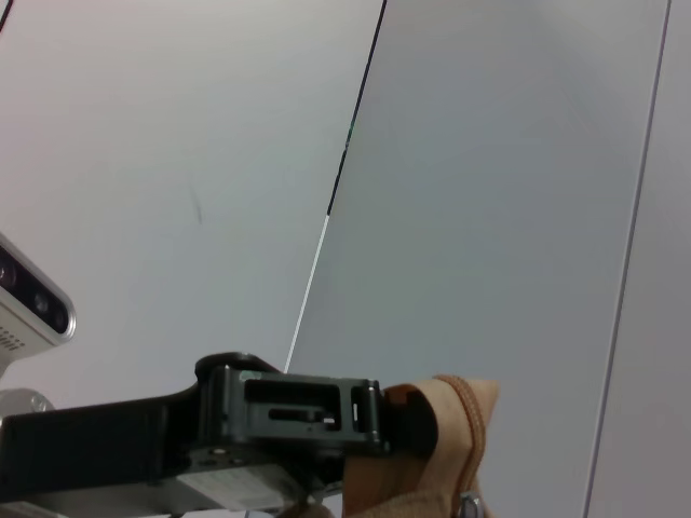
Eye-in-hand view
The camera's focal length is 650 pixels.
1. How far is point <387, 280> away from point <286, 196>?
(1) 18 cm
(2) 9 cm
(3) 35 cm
1
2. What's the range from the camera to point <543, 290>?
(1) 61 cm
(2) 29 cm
1
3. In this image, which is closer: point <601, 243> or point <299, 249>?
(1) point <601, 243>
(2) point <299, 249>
1
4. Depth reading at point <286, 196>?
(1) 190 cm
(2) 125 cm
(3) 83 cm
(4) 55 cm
3
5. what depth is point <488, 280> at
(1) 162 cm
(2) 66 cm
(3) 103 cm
2
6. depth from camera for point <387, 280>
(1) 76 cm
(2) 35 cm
1
